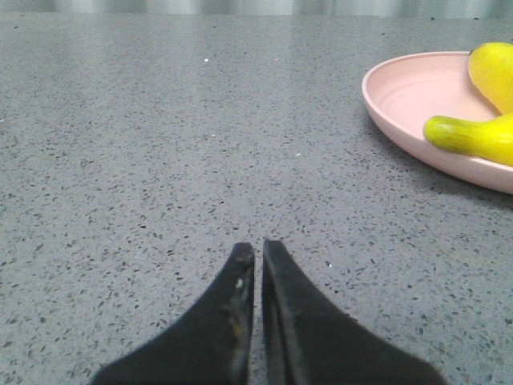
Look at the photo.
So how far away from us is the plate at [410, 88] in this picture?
~32.9cm
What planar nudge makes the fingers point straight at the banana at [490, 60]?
Right by 17.7cm; up by 4.8cm
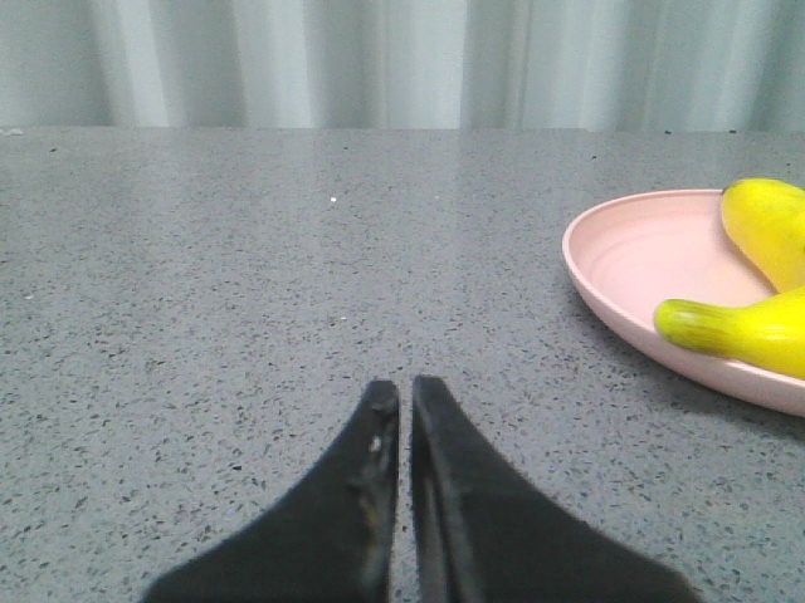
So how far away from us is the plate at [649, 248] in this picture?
~34.6cm
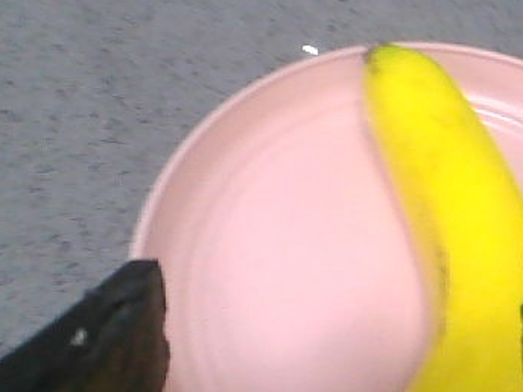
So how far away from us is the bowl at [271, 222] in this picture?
~28.6cm
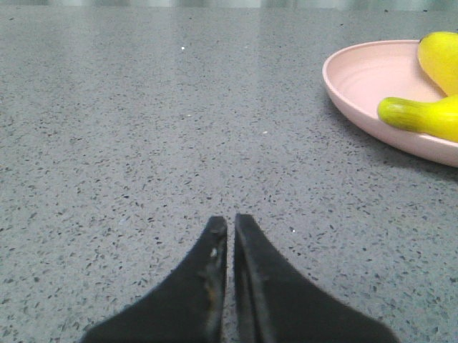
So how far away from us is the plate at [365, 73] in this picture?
~32.7cm
